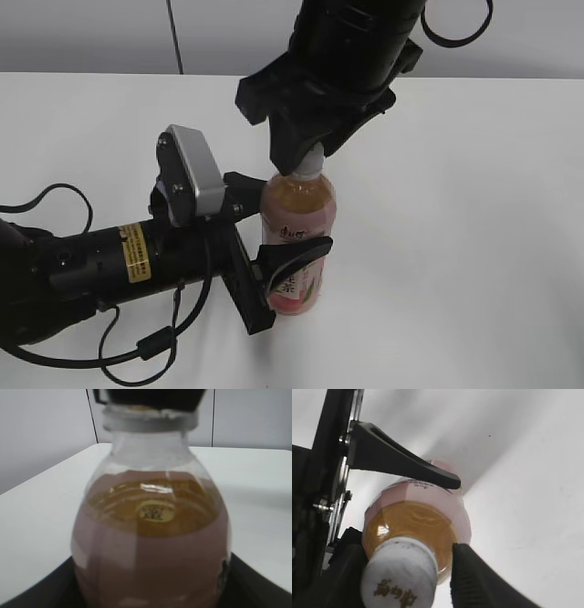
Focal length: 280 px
* **the cap at (397,582) L-R distance from jaws:** Left by 0.004 m
